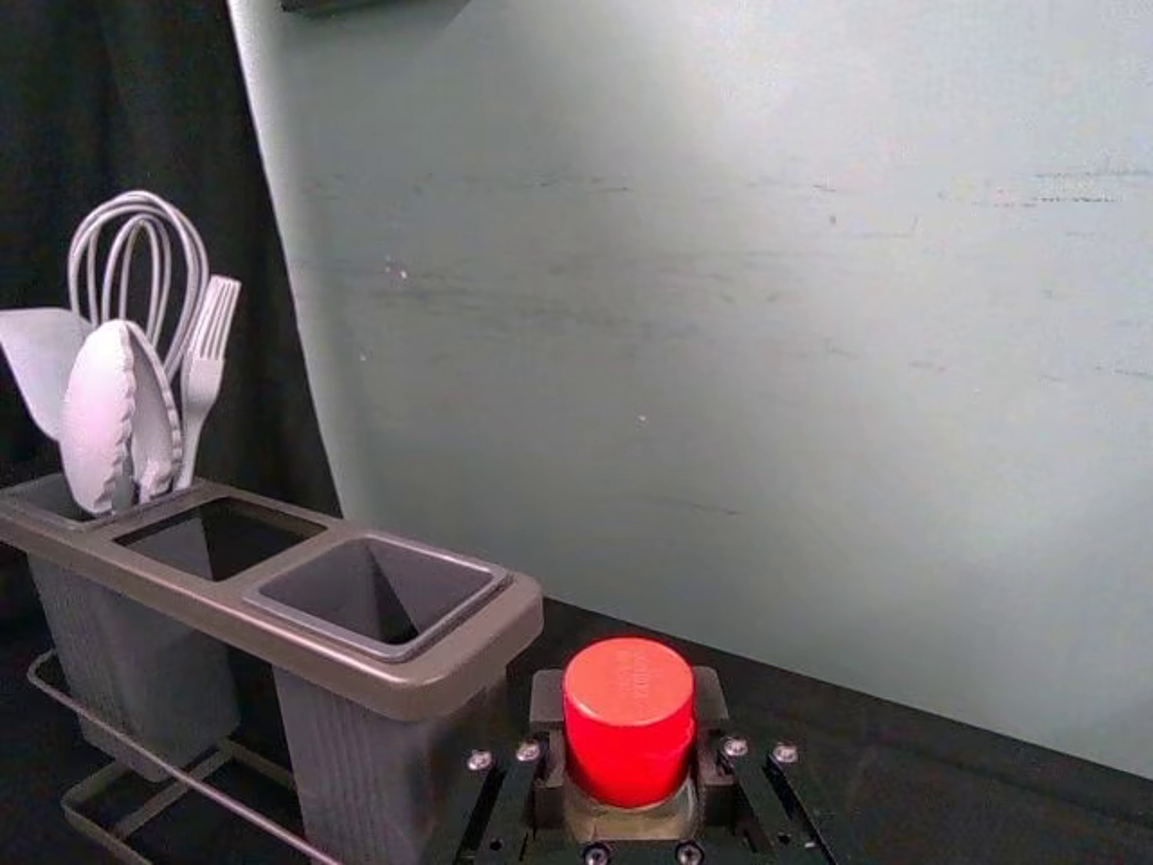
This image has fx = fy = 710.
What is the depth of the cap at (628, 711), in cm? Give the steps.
Real size ~ 3.1 cm
Opposite edges: (625, 638), (632, 805)
Size in the image = sqrt((632 - 625)**2 + (805 - 638)**2) = 167 px
Depth = focal length * real size / size in the image = 710 * 3.1 / 167 = 13.2 cm
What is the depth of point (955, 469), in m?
0.62
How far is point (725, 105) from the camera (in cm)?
62.1
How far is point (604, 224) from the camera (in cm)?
70.9
